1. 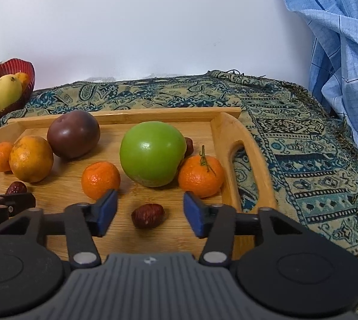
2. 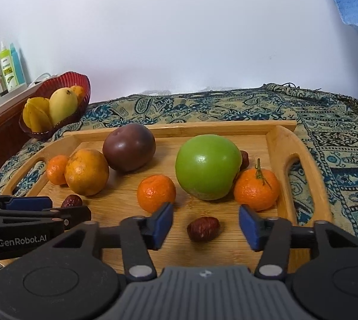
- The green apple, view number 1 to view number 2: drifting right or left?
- Right.
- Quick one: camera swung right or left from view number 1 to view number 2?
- Left.
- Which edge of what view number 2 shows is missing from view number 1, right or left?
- Left.
